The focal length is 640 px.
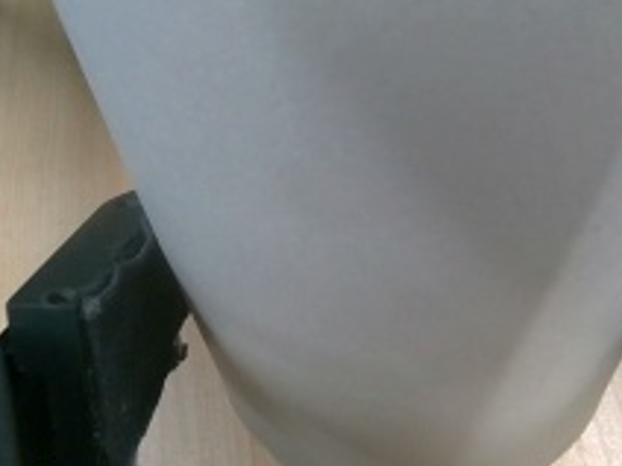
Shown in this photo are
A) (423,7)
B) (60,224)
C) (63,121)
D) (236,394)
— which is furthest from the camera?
(63,121)

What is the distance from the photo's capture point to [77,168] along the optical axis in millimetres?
263

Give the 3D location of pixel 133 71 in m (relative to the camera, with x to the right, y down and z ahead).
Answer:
(-0.014, -0.013, 0.052)

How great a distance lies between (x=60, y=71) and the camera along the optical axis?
296 mm

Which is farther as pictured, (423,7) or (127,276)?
(127,276)

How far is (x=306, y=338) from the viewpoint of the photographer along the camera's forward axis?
0.224 ft

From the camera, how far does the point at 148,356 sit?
0.082m

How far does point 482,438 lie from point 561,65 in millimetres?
51

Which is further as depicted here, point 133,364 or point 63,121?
point 63,121

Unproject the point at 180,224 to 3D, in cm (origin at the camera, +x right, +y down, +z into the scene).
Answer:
(-1.3, -0.1, 6.6)

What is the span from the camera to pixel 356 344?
0.218 ft

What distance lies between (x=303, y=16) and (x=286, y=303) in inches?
1.25

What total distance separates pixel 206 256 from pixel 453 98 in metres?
0.033

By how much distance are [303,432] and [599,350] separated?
0.038m

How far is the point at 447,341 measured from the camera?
0.211ft

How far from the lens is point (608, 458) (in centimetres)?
17.3

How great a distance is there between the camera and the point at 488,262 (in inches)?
2.21

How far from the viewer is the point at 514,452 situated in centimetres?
8.3

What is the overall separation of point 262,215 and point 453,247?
0.017 metres

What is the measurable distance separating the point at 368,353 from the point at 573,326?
2.2cm

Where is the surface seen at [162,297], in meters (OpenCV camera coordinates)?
(-0.019, 0.008, 0.085)

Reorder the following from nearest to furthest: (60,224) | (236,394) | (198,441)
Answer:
(236,394) < (198,441) < (60,224)

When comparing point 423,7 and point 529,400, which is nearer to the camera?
point 423,7
